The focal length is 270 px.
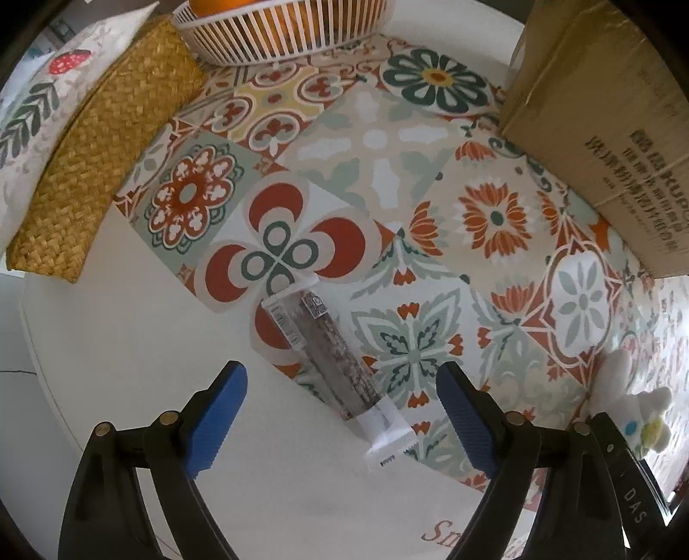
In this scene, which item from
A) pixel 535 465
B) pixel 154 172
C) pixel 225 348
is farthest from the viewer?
pixel 154 172

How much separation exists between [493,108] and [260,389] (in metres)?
0.267

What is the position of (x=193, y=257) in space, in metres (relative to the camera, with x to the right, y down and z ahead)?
(-0.096, -0.023, 0.152)

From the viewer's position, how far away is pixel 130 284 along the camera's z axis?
0.156 meters

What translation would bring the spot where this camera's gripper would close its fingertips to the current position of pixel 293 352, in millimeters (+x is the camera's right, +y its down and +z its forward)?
(-26, -2, 11)

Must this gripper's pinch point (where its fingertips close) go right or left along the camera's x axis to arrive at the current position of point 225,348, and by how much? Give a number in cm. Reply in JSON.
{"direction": "left", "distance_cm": 6.9}

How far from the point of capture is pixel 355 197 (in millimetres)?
148

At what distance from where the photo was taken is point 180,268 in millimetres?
153

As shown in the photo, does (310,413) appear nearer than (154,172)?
Yes

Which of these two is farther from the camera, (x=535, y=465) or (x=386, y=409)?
(x=386, y=409)

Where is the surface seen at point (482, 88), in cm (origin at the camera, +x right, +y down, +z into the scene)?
(12.1, -17.6, 15.2)

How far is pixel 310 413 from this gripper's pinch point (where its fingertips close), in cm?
3.7

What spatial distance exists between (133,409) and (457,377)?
22.4 cm

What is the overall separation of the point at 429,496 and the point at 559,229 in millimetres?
200

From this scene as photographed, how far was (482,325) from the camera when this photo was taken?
13.5 cm

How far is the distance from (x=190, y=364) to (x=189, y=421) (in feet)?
0.300

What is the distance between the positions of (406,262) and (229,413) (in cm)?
11.5

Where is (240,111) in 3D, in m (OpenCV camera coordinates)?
(-0.081, -0.145, 0.164)

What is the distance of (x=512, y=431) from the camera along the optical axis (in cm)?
6.0

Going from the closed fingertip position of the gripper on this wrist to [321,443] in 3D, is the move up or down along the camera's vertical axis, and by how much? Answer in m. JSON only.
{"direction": "down", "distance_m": 0.052}

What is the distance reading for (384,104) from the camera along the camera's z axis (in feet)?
0.508

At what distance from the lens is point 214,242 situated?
152 millimetres

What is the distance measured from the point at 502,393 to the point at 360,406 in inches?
3.45

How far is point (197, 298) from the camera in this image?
0.149 meters

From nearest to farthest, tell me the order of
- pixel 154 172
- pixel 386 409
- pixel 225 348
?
1. pixel 386 409
2. pixel 225 348
3. pixel 154 172

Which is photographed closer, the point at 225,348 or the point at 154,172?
the point at 225,348

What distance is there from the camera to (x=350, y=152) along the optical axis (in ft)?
0.498
